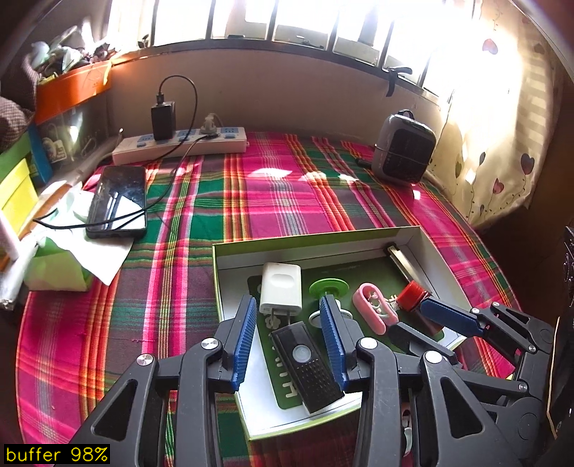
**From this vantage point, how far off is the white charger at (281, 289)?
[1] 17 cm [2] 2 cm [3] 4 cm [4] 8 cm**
1

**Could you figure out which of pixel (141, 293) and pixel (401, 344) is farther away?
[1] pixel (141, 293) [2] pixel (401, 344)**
1

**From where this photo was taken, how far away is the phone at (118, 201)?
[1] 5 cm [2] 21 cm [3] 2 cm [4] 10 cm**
2

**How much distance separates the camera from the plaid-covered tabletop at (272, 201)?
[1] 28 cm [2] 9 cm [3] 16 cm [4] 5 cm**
1

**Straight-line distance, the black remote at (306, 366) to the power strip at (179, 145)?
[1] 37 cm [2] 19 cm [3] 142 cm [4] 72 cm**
1

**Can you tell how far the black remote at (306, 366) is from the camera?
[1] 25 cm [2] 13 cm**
2

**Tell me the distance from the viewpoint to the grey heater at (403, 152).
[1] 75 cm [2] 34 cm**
2

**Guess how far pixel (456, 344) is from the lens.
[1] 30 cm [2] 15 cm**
2

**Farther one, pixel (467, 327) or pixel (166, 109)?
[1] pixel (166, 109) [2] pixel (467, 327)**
1

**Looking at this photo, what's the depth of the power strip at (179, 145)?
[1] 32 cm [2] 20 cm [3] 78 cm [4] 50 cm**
1

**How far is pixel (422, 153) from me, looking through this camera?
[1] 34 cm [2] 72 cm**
1

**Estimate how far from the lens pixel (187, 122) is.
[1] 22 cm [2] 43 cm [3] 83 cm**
2

